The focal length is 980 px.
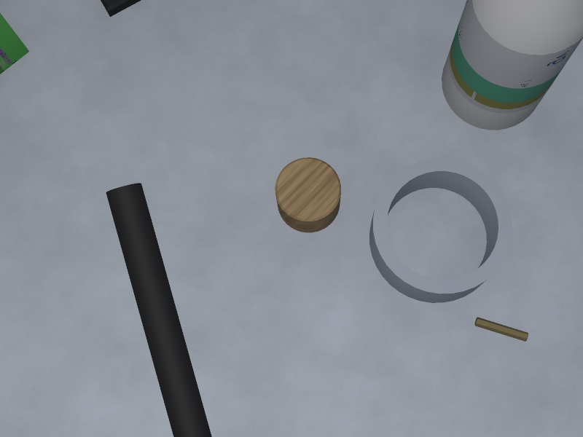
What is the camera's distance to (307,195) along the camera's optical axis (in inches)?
26.89

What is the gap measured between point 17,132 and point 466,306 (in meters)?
0.36

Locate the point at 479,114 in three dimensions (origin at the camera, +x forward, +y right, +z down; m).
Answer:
(0.708, 0.136, -0.075)

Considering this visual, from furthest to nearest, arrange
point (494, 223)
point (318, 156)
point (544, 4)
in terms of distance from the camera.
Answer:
point (318, 156) → point (494, 223) → point (544, 4)

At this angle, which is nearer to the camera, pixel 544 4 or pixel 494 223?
pixel 544 4

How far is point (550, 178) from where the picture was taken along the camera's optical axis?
0.72m

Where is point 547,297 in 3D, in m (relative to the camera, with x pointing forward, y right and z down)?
(0.706, 0.184, 0.057)

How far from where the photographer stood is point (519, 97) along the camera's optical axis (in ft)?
2.18

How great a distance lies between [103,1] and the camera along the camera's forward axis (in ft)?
2.46

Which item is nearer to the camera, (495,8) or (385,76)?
(495,8)

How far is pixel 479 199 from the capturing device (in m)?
0.70

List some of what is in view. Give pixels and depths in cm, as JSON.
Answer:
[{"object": "cylinder", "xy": [308, 194], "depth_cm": 68.3}]

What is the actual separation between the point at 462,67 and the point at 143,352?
0.30m

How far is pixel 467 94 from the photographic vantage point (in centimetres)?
68.8

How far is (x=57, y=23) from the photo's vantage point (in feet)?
2.50

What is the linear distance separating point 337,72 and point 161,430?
0.29 metres

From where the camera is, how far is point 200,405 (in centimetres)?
58.4

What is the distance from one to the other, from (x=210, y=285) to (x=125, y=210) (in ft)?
0.49
